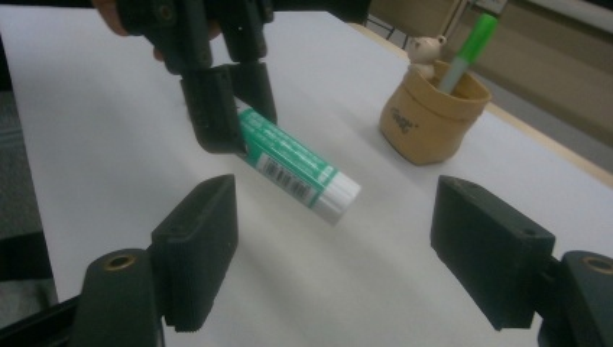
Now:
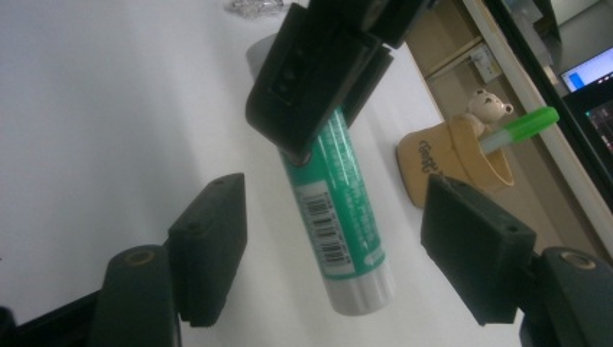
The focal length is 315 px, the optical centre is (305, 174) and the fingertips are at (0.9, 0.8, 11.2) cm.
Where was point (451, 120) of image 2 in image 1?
[404, 78]
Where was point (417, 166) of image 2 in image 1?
[397, 131]
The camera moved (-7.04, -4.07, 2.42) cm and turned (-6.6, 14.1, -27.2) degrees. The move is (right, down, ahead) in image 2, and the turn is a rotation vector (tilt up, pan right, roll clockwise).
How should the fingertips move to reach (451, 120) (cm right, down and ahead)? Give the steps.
In image 1: (404, 78)
Lens distortion: small
Corrected for the turn = (404, 78) rotated by (6.6, -14.1, 27.2) degrees = (368, 83)
Disparity in x = 368 − 451 = -83 px
Pixels from centre = 368 − 305 = 63 px
Depth = (focal length × move right − pixels from centre × move ahead) / disparity = (315 × (-7.04) − 63 × 2.42) / (-83) = (-2217.6 − 152.46) / (-83) = -2370.06 / (-83) = 28.6 cm
Right of the camera = (x − centre x) × depth / focal length = (451 − 305) × 28.6 / 315 = 13.3 cm
Down from the camera = (y − centre y) × depth / focal length = (120 − 174) × 28.6 / 315 = -4.9 cm
Offset = (right, down, depth) − fingertips = (13.3, -4.9, 28.6) − (0.9, 0.8, 11.2) = (12.4, -5.7, 17.4) cm
Between the fingers? no
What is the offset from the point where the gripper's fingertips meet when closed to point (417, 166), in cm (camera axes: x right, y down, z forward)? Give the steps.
In image 1: (397, 131)
Lens distortion: small
Corrected for the turn = (397, 131) rotated by (6.6, -14.1, 27.2) degrees = (338, 125)
Disparity in x = 338 − 417 = -79 px
Pixels from centre = 338 − 305 = 33 px
Depth = (focal length × move right − pixels from centre × move ahead) / disparity = (315 × (-7.04) − 33 × 2.42) / (-79) = (-2217.6 − 79.86) / (-79) = -2297.46 / (-79) = 29.1 cm
Right of the camera = (x − centre x) × depth / focal length = (417 − 305) × 29.1 / 315 = 10.3 cm
Down from the camera = (y − centre y) × depth / focal length = (166 − 174) × 29.1 / 315 = -0.7 cm
Offset = (right, down, depth) − fingertips = (10.3, -0.7, 29.1) − (0.9, 0.8, 11.2) = (9.4, -1.5, 17.9) cm
Between the fingers? no
